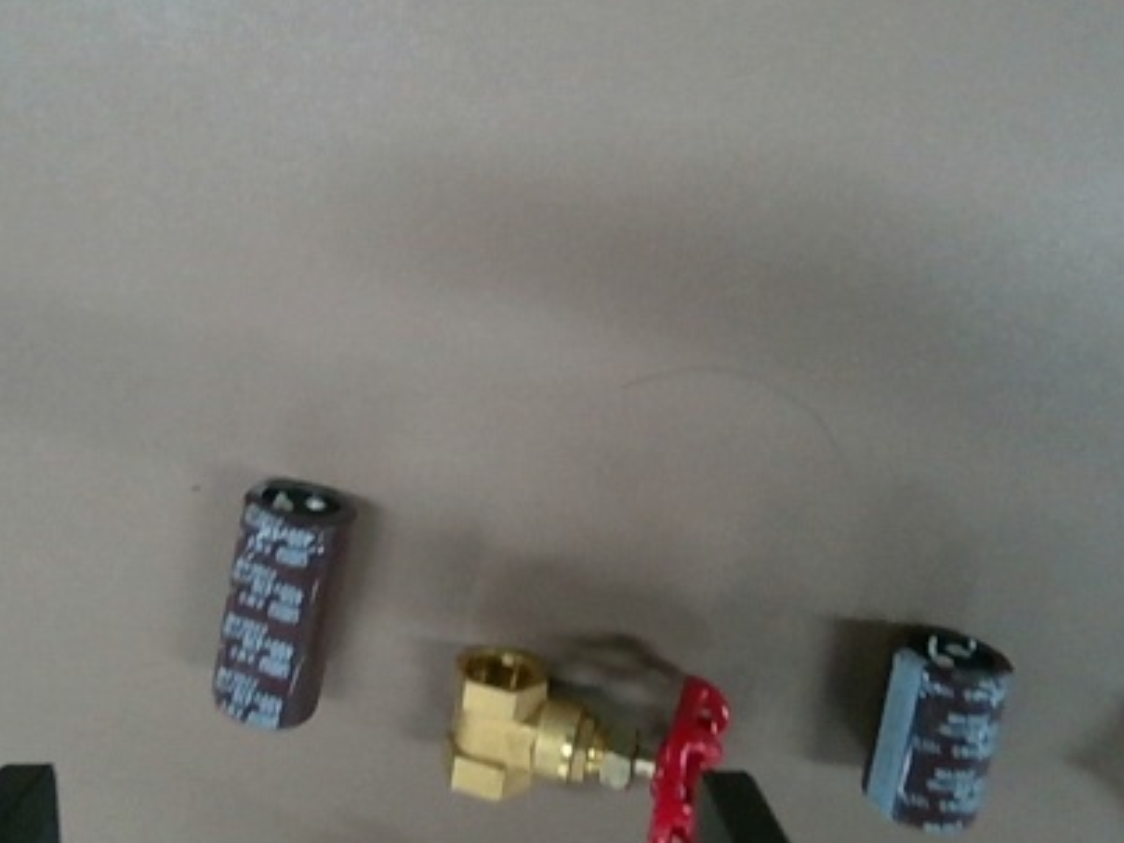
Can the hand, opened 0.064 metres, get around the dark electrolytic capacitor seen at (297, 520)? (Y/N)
Y
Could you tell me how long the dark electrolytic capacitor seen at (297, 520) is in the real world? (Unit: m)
0.066
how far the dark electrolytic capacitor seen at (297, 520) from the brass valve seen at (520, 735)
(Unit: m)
0.084
